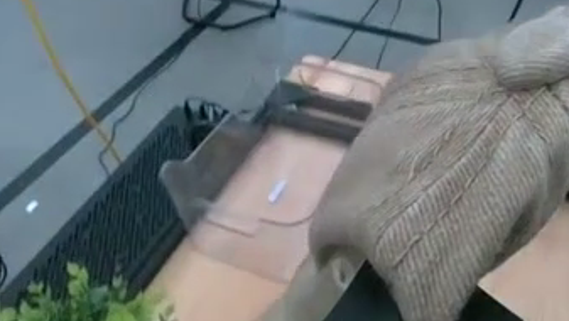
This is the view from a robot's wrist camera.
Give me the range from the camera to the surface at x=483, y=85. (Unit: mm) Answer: It's 80 millimetres away.
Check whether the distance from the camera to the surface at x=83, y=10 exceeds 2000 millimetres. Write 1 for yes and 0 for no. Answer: 1
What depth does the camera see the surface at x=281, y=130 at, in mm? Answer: The depth is 767 millimetres.
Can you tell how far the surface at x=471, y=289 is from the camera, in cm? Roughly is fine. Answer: It's roughly 7 centimetres from the lens.
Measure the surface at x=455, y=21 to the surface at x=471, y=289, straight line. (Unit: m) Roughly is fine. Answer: My estimate is 2.94 metres.
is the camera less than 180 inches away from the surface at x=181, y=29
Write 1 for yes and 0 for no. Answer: 1
